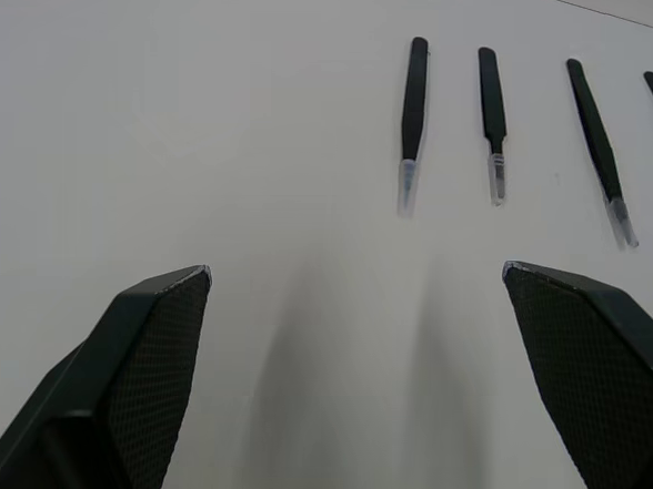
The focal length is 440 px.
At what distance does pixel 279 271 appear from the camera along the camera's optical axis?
14.2 centimetres

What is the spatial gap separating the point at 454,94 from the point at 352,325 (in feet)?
0.431

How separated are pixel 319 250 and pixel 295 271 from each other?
0.038 feet

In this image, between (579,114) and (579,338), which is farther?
(579,114)

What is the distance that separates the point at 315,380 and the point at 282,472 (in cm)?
2.5

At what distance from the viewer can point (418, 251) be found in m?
0.153

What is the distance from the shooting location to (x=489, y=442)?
120mm

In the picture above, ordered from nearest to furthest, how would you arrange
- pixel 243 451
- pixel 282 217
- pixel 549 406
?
pixel 549 406 < pixel 243 451 < pixel 282 217

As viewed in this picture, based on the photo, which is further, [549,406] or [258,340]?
[258,340]

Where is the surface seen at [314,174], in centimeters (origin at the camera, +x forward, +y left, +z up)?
(16.8, 0.5, 2.7)

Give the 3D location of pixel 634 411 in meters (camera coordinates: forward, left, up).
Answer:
(0.062, -0.043, -0.023)

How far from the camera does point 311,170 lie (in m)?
0.169

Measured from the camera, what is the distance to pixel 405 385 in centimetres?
12.7

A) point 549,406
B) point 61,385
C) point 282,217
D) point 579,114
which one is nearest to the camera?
point 61,385

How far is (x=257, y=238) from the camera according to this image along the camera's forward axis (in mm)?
147

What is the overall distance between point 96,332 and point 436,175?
0.465 ft

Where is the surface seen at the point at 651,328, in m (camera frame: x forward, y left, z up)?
(0.065, -0.049, -0.013)

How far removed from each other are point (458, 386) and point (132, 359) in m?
0.097

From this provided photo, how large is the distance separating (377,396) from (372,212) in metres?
0.066

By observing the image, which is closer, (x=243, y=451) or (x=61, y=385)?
(x=61, y=385)

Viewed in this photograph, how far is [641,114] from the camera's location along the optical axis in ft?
0.718

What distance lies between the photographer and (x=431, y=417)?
0.404ft

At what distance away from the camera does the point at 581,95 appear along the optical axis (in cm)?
21.9
